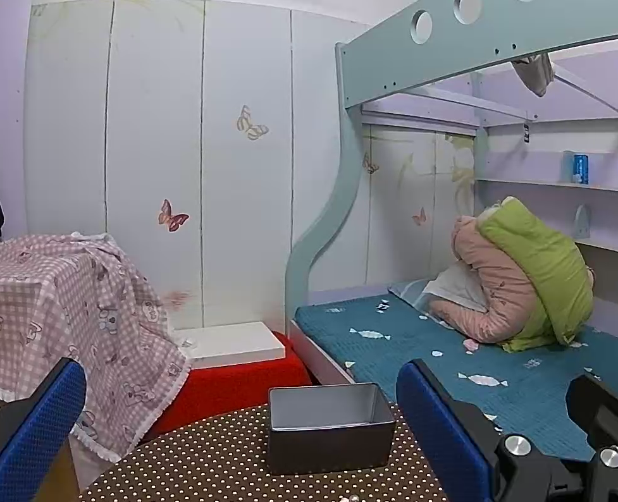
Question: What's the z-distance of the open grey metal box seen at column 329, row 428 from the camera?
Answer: 39 cm.

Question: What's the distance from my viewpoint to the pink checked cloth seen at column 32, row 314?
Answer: 68 cm.

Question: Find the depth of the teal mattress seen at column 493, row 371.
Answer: 117 cm.

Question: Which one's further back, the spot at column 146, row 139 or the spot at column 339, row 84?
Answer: The spot at column 339, row 84.

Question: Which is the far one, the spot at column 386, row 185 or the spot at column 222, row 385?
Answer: The spot at column 386, row 185.

